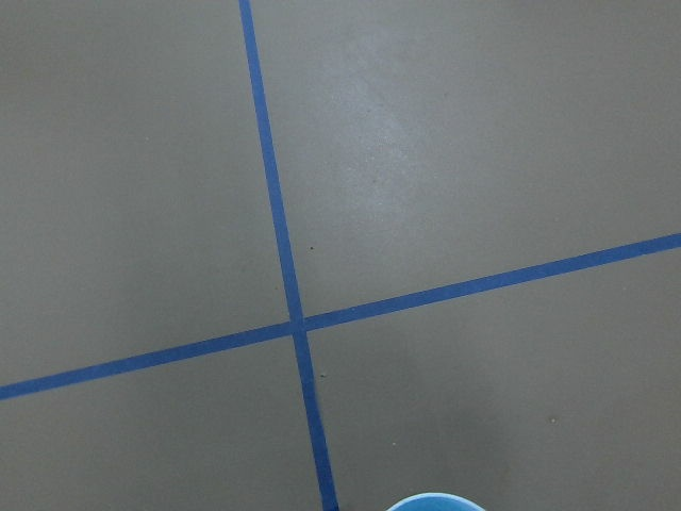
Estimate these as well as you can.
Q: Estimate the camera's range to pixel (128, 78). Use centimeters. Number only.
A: 44.9
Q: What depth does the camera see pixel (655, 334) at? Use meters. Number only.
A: 0.334
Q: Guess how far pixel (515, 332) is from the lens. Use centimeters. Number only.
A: 34.2
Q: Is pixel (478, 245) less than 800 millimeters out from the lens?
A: yes
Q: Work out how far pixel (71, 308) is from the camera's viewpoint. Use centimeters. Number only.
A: 37.6
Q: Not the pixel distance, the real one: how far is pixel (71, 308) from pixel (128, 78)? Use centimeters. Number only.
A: 21.5
